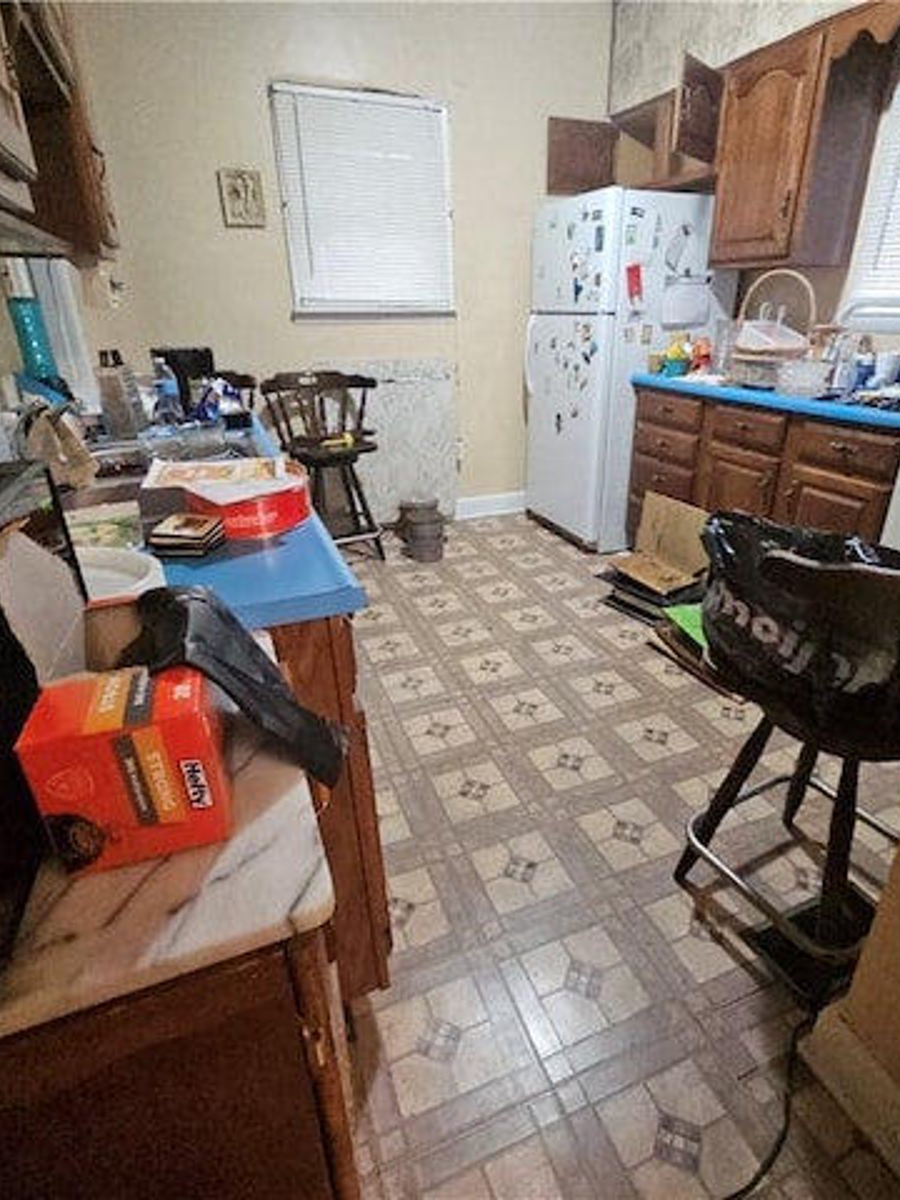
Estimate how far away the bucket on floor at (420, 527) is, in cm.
320.5
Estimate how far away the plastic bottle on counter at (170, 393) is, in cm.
236.6
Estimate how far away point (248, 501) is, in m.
1.036
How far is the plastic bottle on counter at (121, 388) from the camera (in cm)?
192.3
